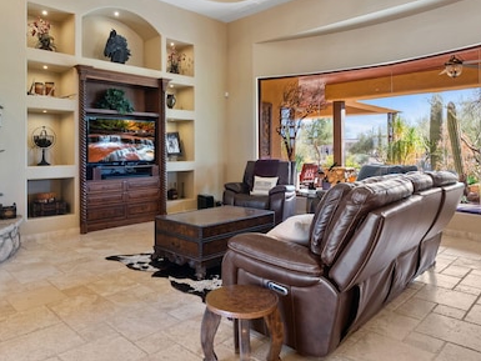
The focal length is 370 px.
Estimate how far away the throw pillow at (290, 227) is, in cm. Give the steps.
Edge pixels: (266, 234), (309, 234)
True size ~ 28.7 cm
Size in pixels = 309 - 266 = 43 px
Distance = focal length * true size / size in pixels = 370 * 28.7 / 43 = 247.0 cm
